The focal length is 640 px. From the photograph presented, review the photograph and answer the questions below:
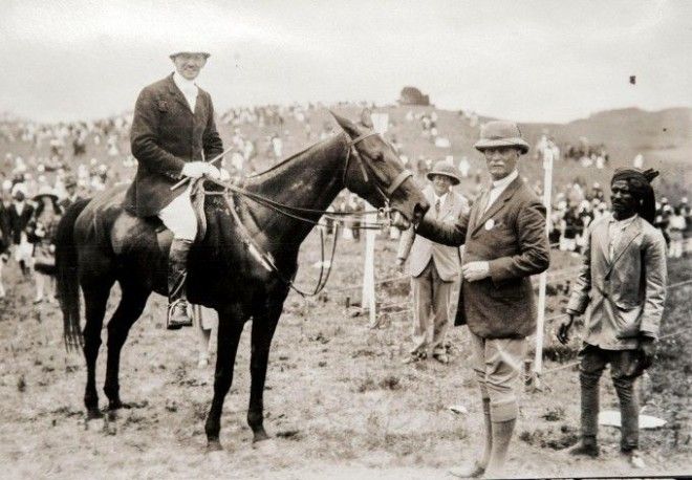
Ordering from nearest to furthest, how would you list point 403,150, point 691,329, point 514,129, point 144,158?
1. point 514,129
2. point 144,158
3. point 691,329
4. point 403,150

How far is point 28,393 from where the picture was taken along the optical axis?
5863mm

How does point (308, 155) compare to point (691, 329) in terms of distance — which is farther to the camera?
point (691, 329)

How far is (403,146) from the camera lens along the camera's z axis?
30.5 feet

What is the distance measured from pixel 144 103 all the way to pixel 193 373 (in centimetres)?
294

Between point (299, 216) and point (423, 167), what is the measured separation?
6001 millimetres

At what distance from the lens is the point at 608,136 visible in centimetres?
580

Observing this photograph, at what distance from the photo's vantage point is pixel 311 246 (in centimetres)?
1689

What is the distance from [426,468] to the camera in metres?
4.77

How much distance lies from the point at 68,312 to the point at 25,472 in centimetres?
180

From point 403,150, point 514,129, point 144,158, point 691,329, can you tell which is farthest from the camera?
point 403,150

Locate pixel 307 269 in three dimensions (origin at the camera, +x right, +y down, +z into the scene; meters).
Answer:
(-0.77, 0.60, 12.83)

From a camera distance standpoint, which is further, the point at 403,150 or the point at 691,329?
the point at 403,150

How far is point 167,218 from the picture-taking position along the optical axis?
16.7 ft

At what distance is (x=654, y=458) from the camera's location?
4980mm

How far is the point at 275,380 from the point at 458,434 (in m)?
2.06

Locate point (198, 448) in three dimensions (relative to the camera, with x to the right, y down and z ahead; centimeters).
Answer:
(-117, 165, 507)

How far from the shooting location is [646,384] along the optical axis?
624 cm

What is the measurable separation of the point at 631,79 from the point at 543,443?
3178mm

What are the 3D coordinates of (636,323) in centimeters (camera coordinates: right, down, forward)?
(211, 60, 465)

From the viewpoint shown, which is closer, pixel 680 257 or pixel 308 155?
pixel 308 155

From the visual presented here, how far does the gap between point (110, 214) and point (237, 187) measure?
1.33 metres

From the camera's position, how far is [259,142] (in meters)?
8.61
